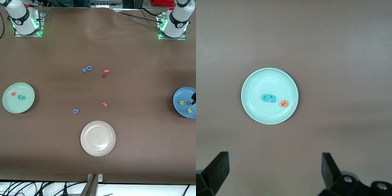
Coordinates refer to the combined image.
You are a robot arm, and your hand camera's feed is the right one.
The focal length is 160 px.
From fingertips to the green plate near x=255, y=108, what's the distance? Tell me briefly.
42.4cm, roughly.
